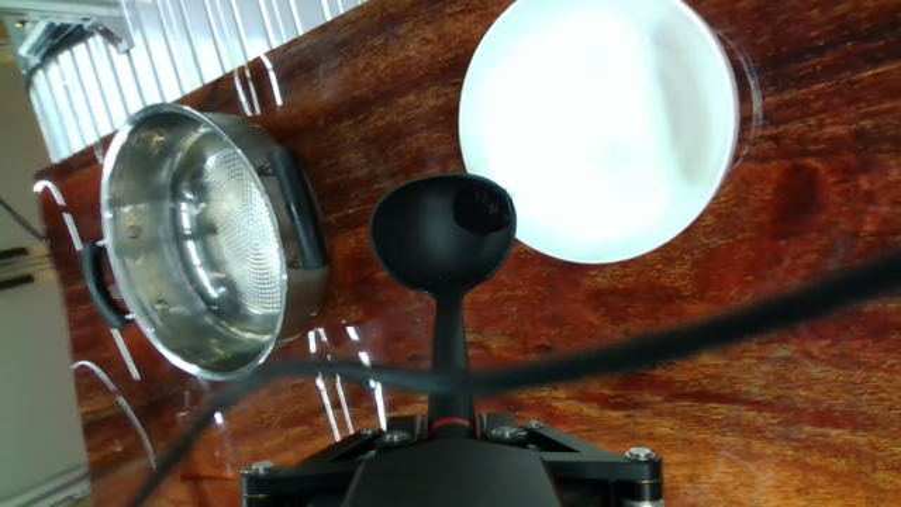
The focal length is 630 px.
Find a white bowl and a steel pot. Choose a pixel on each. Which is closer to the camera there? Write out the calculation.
White bowl: pixel (599, 103), depth ≈ 47.4 cm
Steel pot: pixel (214, 241), depth ≈ 75.2 cm
Comparison: 47.4 < 75.2
Answer: white bowl
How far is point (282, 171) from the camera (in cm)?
53.3
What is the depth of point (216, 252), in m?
0.755
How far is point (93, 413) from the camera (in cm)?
106.7
